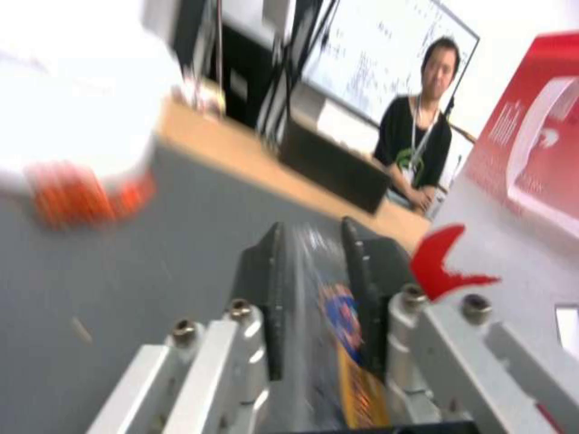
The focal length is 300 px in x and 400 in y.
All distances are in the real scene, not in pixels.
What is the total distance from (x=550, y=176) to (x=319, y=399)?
297mm

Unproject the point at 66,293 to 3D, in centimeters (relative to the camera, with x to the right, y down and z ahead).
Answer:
(-14.3, 3.6, 18.8)

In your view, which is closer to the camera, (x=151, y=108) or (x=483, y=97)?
(x=151, y=108)

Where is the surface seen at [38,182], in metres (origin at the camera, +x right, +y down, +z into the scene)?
(-0.185, -0.021, 0.217)

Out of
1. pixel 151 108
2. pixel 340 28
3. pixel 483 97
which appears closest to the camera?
pixel 151 108

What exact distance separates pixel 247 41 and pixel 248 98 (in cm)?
31.8

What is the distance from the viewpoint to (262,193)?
1.492 ft

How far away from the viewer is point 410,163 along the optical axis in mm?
1910

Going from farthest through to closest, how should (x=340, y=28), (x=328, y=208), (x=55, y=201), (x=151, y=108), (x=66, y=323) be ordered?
(x=340, y=28) > (x=328, y=208) > (x=151, y=108) > (x=55, y=201) > (x=66, y=323)

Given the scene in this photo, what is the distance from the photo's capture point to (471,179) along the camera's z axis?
15.66 inches

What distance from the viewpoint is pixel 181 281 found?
0.797ft

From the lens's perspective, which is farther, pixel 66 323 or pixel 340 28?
pixel 340 28

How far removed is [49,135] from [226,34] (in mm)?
2312

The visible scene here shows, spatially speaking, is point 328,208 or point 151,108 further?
point 328,208

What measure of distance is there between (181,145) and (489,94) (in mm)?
3048

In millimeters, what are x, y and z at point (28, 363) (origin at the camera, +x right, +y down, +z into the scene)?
(-134, 55, 152)

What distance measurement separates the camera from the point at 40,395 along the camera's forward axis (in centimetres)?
14.4

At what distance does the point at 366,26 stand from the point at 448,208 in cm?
224.6

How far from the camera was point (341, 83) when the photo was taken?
8.030ft

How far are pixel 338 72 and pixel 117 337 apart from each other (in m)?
2.475

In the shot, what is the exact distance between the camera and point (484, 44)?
8.210 feet

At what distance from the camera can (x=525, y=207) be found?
322 millimetres

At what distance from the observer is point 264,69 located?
7.553 feet
